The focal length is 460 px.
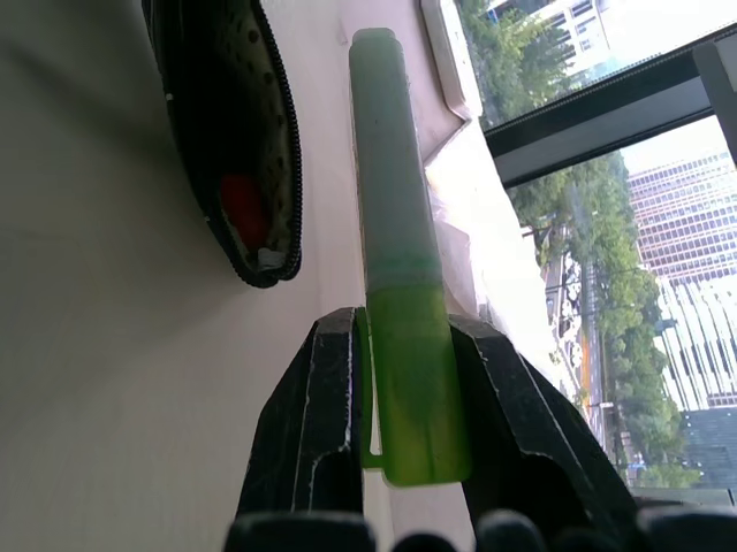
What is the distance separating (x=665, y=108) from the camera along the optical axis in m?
0.914

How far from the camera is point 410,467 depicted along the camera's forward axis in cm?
7.5

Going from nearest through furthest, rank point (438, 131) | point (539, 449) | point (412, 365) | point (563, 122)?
1. point (539, 449)
2. point (412, 365)
3. point (438, 131)
4. point (563, 122)

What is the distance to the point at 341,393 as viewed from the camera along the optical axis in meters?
0.066

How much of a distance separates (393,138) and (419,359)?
0.180 feet

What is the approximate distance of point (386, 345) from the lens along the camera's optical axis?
0.281 feet

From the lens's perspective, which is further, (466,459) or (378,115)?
(378,115)

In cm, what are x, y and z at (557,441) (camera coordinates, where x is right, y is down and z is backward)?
(2.6, 2.2, -5.9)

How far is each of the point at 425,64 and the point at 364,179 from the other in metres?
0.544

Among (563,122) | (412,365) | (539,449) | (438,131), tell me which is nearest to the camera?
(539,449)

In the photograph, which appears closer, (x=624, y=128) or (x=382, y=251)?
(x=382, y=251)

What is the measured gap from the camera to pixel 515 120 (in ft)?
3.171

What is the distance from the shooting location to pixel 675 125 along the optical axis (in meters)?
0.940

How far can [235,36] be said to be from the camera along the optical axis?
165 mm

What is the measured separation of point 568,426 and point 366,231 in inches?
2.23

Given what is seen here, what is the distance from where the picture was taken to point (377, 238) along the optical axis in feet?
0.321

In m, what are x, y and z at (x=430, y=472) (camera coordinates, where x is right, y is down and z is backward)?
(0.011, 0.032, -0.075)

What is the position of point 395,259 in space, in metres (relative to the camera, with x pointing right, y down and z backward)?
(0.007, -0.003, -0.094)

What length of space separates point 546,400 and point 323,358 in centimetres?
3.5

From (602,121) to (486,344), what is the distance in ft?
3.486

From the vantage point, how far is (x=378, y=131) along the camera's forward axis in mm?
110

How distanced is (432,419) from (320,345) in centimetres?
2.3

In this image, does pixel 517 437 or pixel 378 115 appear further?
pixel 378 115
